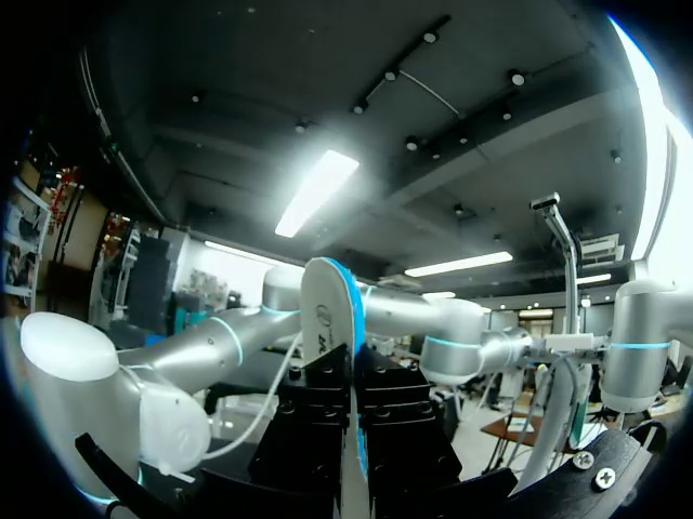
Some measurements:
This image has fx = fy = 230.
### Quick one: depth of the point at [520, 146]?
Close to 4.7 feet.

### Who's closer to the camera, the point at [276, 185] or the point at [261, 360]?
The point at [261, 360] is nearer the lens.

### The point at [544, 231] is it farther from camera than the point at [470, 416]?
yes

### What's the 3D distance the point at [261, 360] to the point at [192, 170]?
Around 11.4 feet.

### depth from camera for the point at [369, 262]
Roughly 18.0 feet.

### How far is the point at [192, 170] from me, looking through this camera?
Roughly 9.7 feet.

